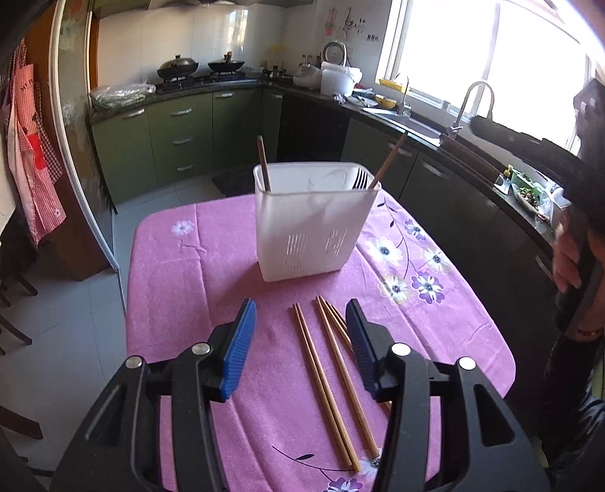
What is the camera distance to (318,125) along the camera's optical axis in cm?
120.2

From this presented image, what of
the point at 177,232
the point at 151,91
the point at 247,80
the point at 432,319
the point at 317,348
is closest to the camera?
the point at 317,348

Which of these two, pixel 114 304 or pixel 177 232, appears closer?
pixel 177 232

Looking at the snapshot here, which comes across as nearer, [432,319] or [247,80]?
[432,319]

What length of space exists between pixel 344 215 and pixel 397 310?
0.179m

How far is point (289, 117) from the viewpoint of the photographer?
4.490 ft

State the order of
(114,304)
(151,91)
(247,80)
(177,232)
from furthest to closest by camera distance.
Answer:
(247,80)
(151,91)
(114,304)
(177,232)

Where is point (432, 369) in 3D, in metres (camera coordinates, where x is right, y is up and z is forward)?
(0.049, -0.045, 0.067)

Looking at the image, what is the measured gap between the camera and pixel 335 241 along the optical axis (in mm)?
308

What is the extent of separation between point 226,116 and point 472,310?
1784 millimetres

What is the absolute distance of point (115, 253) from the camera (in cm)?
111.7

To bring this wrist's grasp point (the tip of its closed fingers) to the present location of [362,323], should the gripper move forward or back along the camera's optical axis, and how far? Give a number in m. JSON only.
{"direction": "back", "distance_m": 0.035}

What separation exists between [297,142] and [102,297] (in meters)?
1.535

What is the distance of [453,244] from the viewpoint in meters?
0.826

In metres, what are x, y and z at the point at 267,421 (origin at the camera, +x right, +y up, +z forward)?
(-0.036, -0.194, 0.205)

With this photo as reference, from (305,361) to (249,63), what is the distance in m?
2.390

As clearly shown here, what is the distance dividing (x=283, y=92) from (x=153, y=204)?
1242 millimetres

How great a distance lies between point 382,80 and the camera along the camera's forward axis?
1.242 m

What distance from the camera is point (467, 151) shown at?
0.684 meters

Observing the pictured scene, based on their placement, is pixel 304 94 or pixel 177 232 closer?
pixel 177 232

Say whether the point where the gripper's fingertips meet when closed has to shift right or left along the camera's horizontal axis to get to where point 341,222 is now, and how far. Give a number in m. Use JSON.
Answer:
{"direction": "right", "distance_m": 0.051}

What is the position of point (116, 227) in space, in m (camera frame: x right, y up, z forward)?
(-1.316, 0.150, 1.288)

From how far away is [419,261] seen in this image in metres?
0.411

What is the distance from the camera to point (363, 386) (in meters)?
0.246

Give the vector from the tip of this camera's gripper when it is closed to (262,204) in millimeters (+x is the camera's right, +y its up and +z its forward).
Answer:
(-38, 79, 104)

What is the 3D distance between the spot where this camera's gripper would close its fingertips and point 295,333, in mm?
176

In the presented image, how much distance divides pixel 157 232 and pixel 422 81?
1.750m
